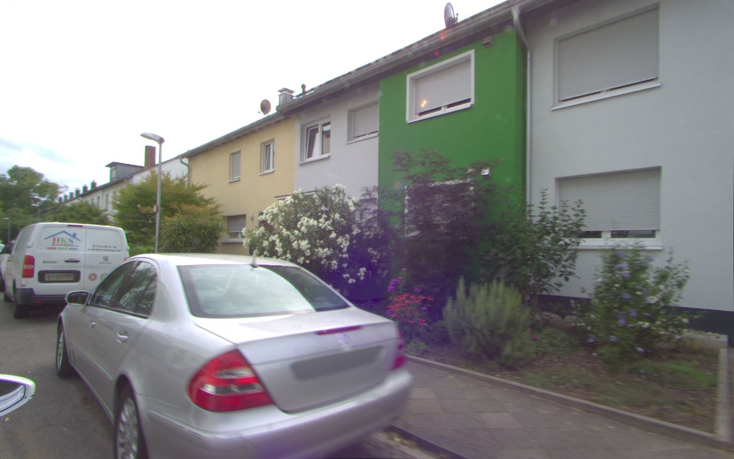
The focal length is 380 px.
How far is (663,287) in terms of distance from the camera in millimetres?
4913

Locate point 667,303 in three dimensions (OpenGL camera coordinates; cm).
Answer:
(397, -85, -497)

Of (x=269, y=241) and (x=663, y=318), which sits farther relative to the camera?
(x=269, y=241)

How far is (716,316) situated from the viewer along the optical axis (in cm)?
567

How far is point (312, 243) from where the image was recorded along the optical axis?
6.31 meters

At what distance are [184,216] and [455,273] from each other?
1091 cm

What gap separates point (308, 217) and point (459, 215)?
10.1ft

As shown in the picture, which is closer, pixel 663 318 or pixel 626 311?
pixel 626 311

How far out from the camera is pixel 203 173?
1858cm

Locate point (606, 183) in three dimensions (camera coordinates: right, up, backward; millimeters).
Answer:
(4399, 935, -6896)

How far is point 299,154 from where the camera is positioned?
13.1 m

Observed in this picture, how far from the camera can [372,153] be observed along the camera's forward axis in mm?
10636

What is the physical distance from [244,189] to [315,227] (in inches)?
409

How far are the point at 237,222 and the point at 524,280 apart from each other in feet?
44.6

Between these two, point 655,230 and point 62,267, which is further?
point 62,267

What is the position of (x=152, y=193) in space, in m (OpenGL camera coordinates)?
(-7.89, 1.51, -13.80)

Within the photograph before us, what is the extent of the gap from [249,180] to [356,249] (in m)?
8.94

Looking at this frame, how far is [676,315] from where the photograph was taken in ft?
17.4

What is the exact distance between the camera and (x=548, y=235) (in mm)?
5916

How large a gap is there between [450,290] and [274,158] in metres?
10.4

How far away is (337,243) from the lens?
22.0 ft

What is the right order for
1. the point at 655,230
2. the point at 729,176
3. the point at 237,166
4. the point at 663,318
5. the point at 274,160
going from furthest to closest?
1. the point at 237,166
2. the point at 274,160
3. the point at 655,230
4. the point at 729,176
5. the point at 663,318

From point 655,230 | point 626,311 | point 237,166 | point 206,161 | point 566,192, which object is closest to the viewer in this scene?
point 626,311
